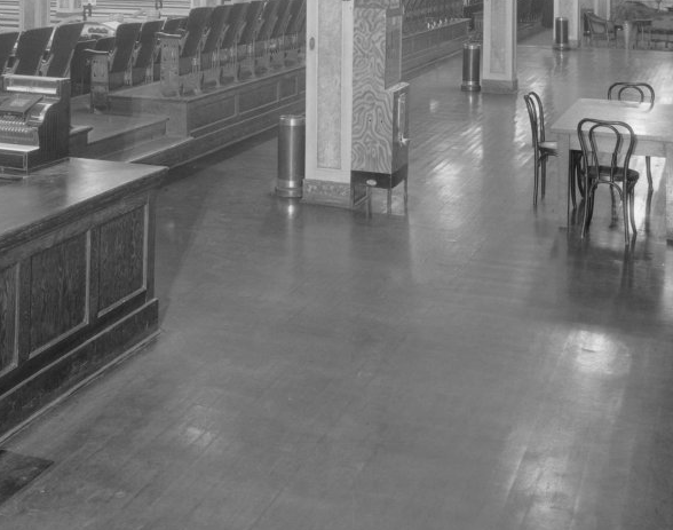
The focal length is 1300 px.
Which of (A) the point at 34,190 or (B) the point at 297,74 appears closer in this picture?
(A) the point at 34,190

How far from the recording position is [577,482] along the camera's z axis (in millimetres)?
4778

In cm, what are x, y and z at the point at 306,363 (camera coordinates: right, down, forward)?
(-14, 44, 592)

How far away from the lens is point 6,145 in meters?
5.79

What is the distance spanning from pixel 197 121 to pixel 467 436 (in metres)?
6.74

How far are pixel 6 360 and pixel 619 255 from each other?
450cm

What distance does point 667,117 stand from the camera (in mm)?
9306

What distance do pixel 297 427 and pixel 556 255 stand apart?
11.3 ft

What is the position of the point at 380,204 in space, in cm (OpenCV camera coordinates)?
(32, -45, 962)

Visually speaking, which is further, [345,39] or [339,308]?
[345,39]

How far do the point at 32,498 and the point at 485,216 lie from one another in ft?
17.8

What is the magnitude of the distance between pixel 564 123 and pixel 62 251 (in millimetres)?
4608

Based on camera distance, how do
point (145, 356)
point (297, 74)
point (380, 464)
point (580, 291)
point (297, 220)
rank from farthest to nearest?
point (297, 74), point (297, 220), point (580, 291), point (145, 356), point (380, 464)

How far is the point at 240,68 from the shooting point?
43.7 feet

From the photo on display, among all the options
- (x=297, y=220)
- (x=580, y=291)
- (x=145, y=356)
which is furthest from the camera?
(x=297, y=220)

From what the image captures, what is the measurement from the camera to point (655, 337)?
6.60 metres

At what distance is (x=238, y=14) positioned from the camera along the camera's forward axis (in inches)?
514

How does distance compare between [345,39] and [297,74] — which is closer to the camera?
[345,39]

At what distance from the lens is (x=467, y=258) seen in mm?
8073

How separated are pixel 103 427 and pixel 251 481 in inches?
29.6

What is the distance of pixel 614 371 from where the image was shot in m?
6.04

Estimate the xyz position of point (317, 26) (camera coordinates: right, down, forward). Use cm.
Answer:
(-13, -173, 941)

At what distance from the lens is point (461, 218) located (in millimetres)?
9229
